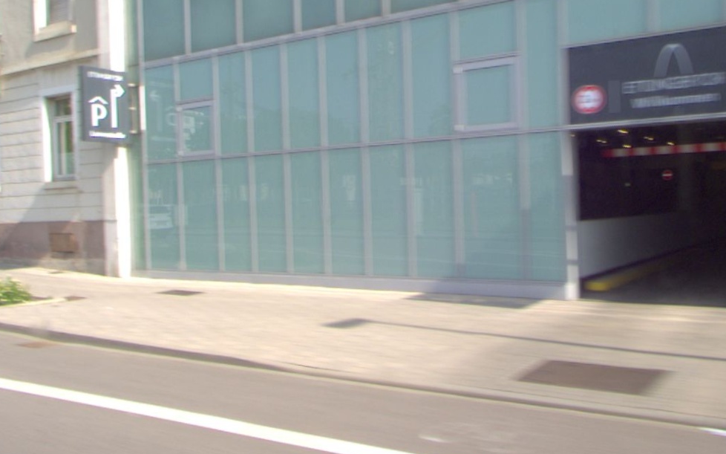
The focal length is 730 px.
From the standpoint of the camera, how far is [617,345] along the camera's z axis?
26.4 feet

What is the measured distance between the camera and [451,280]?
475 inches

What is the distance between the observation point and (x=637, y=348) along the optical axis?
7.80 m

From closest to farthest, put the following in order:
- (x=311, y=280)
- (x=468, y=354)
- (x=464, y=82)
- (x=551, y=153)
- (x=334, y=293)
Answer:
(x=468, y=354) → (x=551, y=153) → (x=464, y=82) → (x=334, y=293) → (x=311, y=280)

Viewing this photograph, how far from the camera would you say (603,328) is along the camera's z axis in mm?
8835

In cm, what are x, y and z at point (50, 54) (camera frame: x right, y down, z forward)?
(-759, -403, 1818)

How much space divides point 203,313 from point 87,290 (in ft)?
15.8

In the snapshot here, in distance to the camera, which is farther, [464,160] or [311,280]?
[311,280]

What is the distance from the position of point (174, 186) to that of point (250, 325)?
22.0 ft

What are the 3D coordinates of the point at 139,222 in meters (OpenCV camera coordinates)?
(-4.98, -0.10, 16.71)

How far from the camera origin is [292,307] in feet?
38.0

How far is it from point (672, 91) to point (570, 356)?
14.4ft

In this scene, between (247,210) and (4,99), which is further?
(4,99)

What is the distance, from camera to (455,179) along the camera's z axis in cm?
1195

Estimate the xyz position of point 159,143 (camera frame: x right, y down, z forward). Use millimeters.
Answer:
(-4413, -1769, 16231)

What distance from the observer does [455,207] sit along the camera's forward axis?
1200cm

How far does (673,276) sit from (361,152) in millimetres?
6612

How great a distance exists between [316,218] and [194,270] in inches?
138

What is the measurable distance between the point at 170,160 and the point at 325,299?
5847mm

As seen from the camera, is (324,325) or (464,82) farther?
(464,82)

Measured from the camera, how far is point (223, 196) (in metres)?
15.2

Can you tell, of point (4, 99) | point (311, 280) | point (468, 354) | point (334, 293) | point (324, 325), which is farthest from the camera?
point (4, 99)

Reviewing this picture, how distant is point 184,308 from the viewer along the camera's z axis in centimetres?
1184
